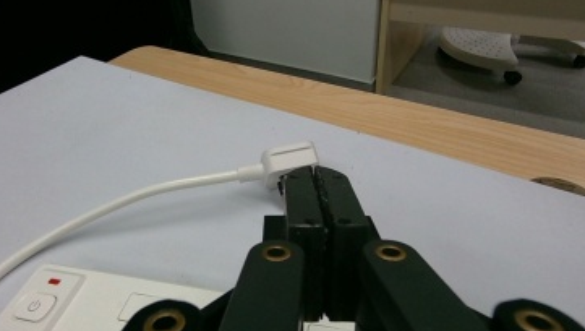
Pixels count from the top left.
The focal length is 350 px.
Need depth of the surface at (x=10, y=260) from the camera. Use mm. The depth is 210mm.
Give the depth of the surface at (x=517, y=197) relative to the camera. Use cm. It's 23cm away.
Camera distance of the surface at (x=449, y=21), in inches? Depth: 48in.
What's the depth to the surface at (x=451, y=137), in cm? 31cm from the camera.
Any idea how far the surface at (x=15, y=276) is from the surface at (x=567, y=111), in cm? Approximately 164cm.
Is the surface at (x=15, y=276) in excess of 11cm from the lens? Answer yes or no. Yes.
